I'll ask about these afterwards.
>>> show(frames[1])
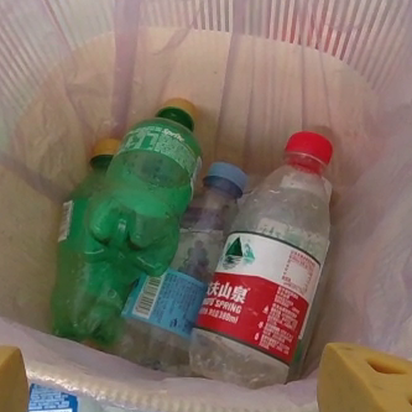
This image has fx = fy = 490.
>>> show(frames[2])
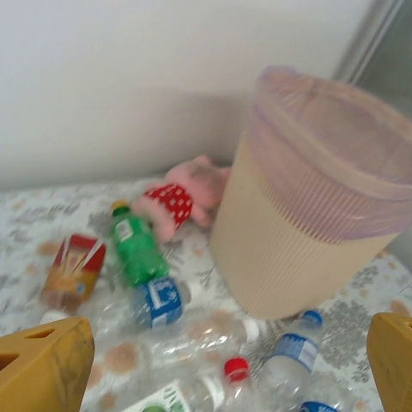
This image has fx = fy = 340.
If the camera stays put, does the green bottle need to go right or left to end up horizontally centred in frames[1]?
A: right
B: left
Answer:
A
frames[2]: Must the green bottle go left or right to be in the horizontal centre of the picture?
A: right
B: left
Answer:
A
